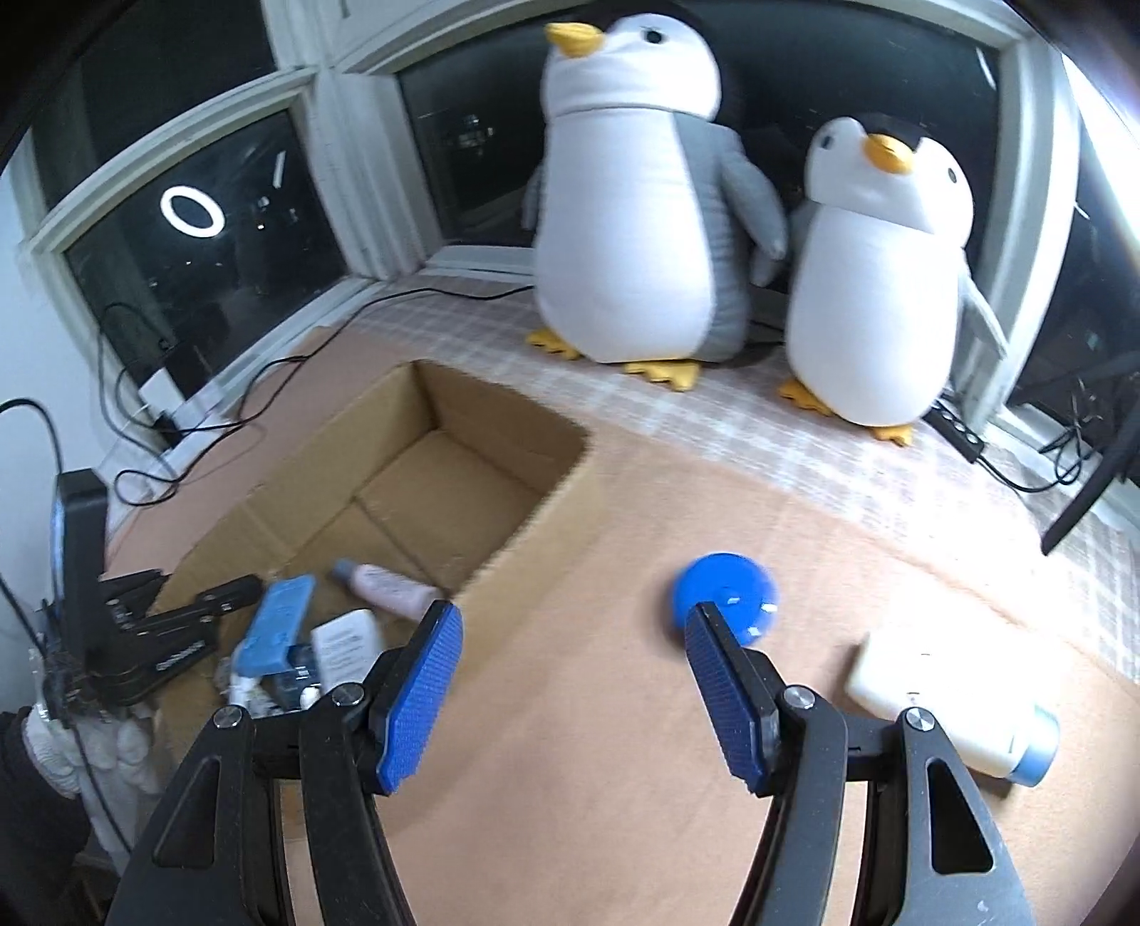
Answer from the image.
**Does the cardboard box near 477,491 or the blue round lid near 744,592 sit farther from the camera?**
the cardboard box

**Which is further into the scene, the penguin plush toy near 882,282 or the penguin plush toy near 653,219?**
the penguin plush toy near 653,219

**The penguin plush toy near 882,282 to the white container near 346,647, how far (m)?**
0.344 m

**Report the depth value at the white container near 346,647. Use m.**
0.186 m

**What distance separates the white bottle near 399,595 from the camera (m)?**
0.207 m

